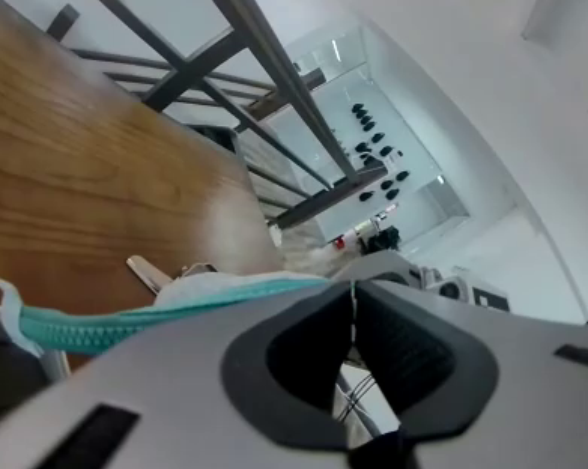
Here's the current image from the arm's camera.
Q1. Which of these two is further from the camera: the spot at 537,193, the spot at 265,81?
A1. spot at 265,81

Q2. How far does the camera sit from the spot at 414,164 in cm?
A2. 333

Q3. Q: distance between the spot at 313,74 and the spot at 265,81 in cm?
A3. 56

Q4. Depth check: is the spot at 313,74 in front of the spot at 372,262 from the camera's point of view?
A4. no

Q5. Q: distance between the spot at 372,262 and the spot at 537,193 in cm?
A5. 214

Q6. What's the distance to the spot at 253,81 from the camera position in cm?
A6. 202

